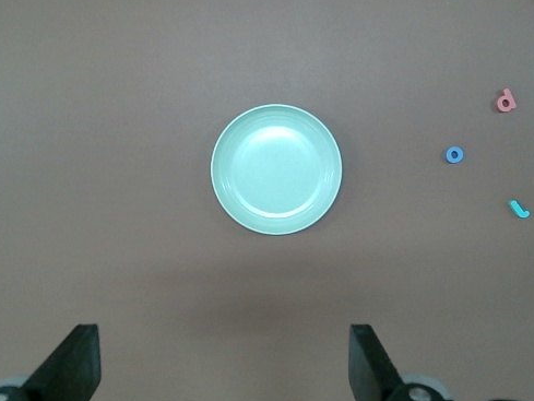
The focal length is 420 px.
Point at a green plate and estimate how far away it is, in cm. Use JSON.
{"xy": [276, 157], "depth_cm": 65.6}
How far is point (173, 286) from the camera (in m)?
0.69
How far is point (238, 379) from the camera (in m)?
0.69
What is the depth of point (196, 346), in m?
0.69
